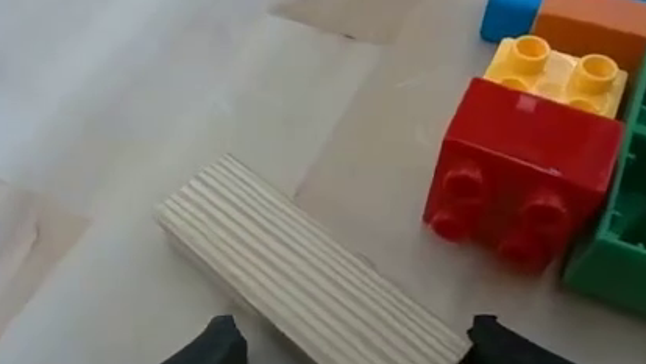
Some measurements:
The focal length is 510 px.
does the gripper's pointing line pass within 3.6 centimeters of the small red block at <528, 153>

No

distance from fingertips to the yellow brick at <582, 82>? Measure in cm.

7.9 centimeters

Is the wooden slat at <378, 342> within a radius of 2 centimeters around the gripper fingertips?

Yes

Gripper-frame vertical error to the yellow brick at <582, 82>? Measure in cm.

Up 5.3 centimeters

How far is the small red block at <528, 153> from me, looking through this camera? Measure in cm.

9.7 centimeters

